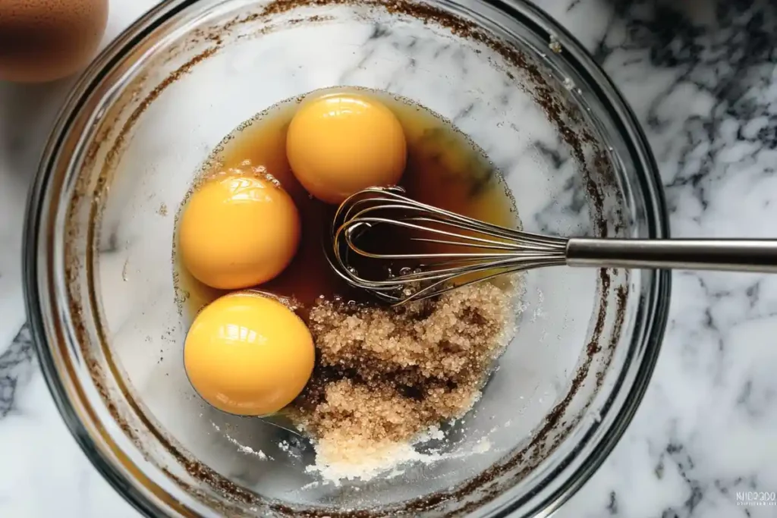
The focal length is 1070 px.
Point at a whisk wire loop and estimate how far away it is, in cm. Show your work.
Pixel: (420, 231)
Edge pixels: (331, 238), (564, 257)
Size in the image = sqrt((564 - 331)**2 + (257 - 238)**2) = 234 px
Physical size ~ 8.2 cm
Depth = focal length * physical size / size in the image = 1070 * 8.2 / 234 = 37.5 cm
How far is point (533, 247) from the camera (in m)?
0.335
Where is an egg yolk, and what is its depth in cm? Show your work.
Pixel: (249, 354)
Edge pixels: (185, 342), (313, 368)
Size in the image = sqrt((313 - 185)**2 + (368 - 342)**2) = 131 px
Physical size ~ 4.3 cm
Depth = focal length * physical size / size in the image = 1070 * 4.3 / 131 = 35.1 cm
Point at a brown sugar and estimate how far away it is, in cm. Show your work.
Pixel: (398, 368)
Edge pixels: (300, 425), (512, 301)
Size in the image = sqrt((512 - 300)**2 + (425 - 301)**2) = 246 px
Physical size ~ 8.5 cm
Depth = focal length * physical size / size in the image = 1070 * 8.5 / 246 = 37.0 cm
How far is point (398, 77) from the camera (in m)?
0.379
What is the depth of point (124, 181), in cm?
36.8
